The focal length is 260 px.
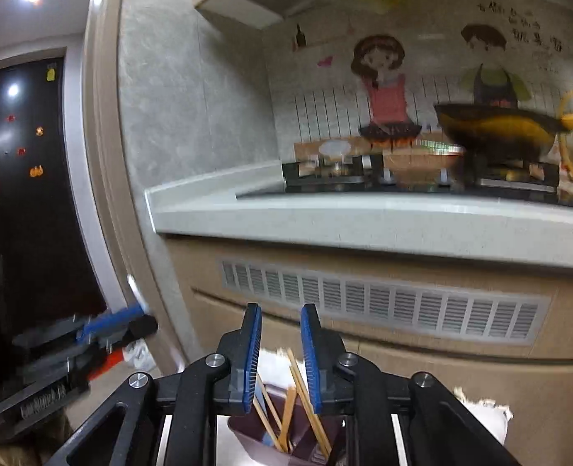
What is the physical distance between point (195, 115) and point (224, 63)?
255 mm

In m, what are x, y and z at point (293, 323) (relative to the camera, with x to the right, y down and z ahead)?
(0.014, 0.173, 0.467)

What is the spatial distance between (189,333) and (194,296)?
15.1 centimetres

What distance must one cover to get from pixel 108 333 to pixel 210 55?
867 mm

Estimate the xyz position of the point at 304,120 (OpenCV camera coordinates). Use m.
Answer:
(0.071, -0.427, 0.901)

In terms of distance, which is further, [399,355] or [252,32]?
[252,32]

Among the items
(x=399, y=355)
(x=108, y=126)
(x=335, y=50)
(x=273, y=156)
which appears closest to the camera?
(x=399, y=355)

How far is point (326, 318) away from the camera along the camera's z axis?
0.400 meters

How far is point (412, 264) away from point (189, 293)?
1.825 feet

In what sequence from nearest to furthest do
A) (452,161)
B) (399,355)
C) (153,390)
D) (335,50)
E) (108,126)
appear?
(153,390), (399,355), (108,126), (452,161), (335,50)

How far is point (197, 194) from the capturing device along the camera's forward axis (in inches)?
26.81

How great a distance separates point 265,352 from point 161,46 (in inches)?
33.68

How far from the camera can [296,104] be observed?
2.939 feet

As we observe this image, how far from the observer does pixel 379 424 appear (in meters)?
0.050

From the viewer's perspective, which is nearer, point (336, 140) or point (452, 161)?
point (452, 161)

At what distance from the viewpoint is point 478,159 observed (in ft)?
1.246

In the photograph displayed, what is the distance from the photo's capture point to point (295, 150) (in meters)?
0.967

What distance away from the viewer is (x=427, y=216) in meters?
0.246

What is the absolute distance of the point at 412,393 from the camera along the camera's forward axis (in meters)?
0.062

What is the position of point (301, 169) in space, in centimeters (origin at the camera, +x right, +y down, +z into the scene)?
(3.6, -15.3, 60.3)

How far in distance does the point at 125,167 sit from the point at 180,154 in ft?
0.553

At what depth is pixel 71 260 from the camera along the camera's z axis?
1.377 meters
